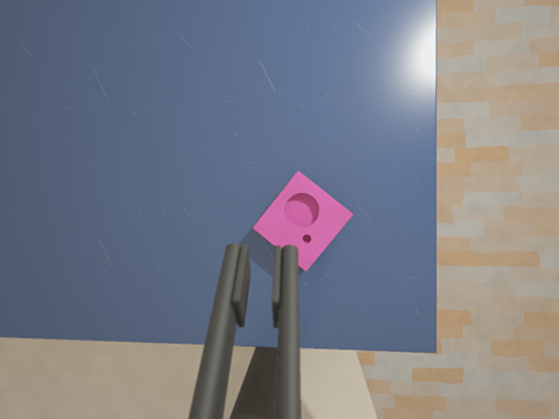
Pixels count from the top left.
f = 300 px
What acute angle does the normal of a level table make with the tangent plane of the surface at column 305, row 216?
90°
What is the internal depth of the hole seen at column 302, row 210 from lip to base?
0.4 inches
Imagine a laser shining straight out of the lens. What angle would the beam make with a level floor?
84°
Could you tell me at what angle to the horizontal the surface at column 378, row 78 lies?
0°
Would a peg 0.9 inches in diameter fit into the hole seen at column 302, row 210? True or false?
true
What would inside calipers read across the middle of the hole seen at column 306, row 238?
0.4 inches
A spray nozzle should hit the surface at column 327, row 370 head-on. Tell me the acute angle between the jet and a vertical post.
90°
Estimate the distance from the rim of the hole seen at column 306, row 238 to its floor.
0.4 inches
